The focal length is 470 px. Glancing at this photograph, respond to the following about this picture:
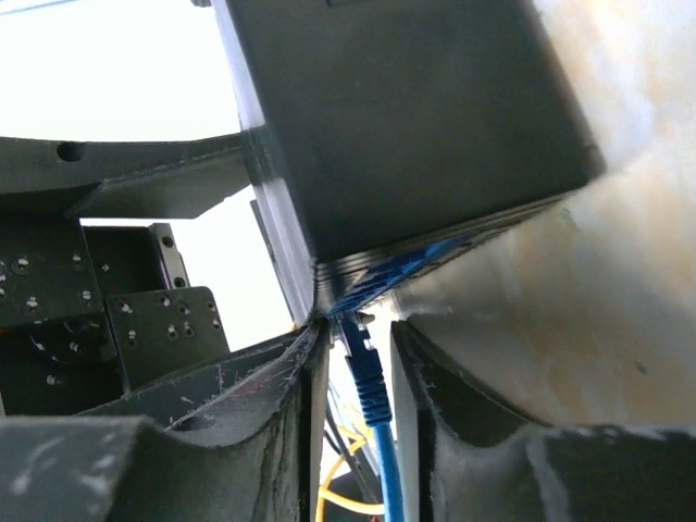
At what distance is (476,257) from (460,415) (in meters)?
0.03

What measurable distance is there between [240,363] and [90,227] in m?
0.10

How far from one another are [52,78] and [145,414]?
31.08 inches

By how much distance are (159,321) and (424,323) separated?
0.12 metres

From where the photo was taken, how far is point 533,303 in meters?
0.07

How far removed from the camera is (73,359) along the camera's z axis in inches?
6.98

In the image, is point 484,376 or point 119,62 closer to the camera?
point 484,376

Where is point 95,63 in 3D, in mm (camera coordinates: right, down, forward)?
(-397, -311, 759)

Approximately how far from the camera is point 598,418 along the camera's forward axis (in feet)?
0.20

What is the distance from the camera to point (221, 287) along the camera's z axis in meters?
0.80

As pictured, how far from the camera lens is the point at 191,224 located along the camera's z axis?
78.9 centimetres

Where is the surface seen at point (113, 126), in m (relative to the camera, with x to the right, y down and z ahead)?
(-0.372, -0.214, 0.766)

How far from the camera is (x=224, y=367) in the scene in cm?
15.6

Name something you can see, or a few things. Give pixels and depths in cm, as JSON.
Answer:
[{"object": "blue plug", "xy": [367, 364], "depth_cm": 13.9}]

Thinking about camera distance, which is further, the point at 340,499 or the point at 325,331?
the point at 340,499

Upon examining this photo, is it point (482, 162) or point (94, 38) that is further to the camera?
point (94, 38)

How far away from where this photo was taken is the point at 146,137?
2.546 ft

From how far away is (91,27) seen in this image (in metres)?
0.76
